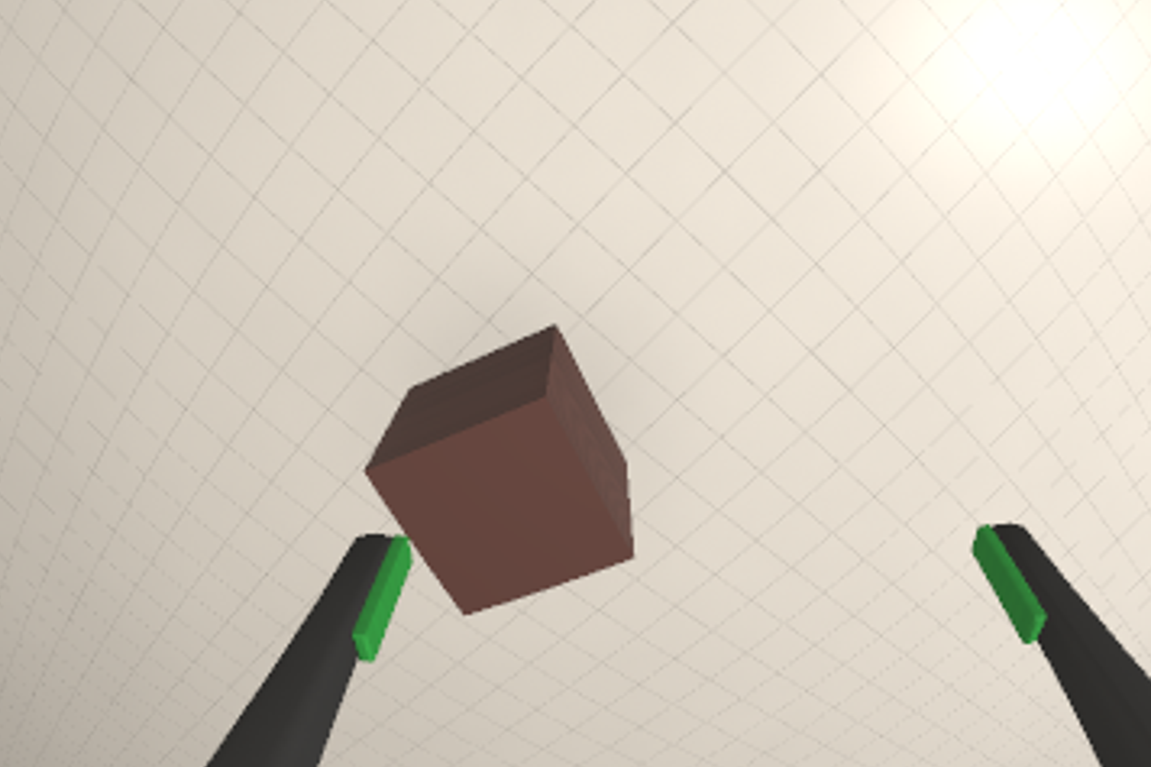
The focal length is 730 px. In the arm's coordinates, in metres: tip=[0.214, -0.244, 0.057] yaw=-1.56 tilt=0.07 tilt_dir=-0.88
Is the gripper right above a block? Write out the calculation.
Block: pixel (505, 474)
Spot straight below the gripper: (658, 357)
Gap right in the picture ≈ -0.034 m
Gap up in the picture ≈ -0.008 m
Picture right, in the arm's axes = (cos(yaw), sin(yaw)) = (cos(-1.56), sin(-1.56)) = (0.011, -1.000)
Picture up, in the arm's axes = (-sin(yaw), cos(yaw)) = (1.000, 0.011)
Move = gap right · picture right + gap up · picture up = -0.034 · (0.011, -1.000) + (-0.008) · (1.000, 0.011) = (-0.008, 0.034) m
Target = tip + move = (0.214, -0.244) + (-0.008, 0.034) = (0.206, -0.210) m
Distance to move = √((-0.008)² + 0.034²) = 0.035 m
Lined up (within 0.02 m)? 0.035 ≥ 0.02, so no
